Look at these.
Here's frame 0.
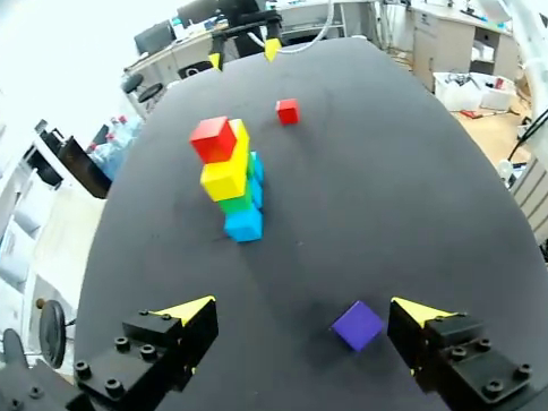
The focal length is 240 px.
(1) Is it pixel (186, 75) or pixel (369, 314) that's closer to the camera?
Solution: Pixel (369, 314) is closer to the camera.
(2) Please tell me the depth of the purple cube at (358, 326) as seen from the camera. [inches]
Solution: The depth is 6.1 inches.
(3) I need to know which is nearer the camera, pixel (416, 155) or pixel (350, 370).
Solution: That would be pixel (350, 370).
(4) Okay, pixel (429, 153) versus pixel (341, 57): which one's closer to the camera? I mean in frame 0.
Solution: Pixel (429, 153), I think.
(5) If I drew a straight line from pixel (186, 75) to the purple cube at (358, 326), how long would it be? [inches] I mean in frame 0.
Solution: 76.6 inches
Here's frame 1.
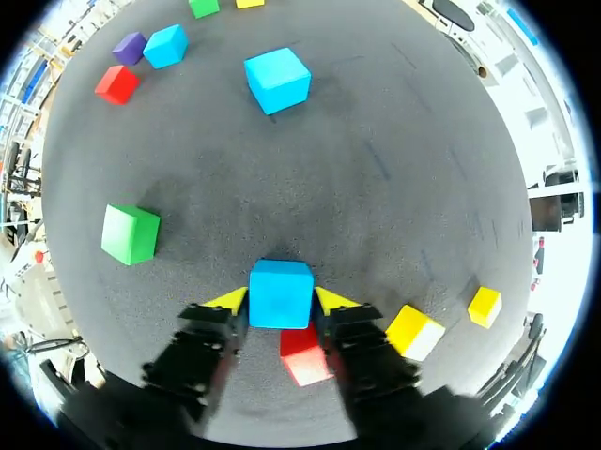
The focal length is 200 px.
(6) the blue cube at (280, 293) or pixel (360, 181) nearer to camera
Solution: That's the blue cube at (280, 293).
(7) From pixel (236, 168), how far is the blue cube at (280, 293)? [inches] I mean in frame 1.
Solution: Around 3.1 inches, point to point.
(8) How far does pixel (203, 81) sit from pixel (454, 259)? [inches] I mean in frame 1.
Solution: Straight line: 10.0 inches.
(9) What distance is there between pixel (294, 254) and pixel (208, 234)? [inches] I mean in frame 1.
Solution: About 2.2 inches apart.
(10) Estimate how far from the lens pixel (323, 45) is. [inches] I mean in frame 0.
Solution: Its depth is about 23.6 inches.
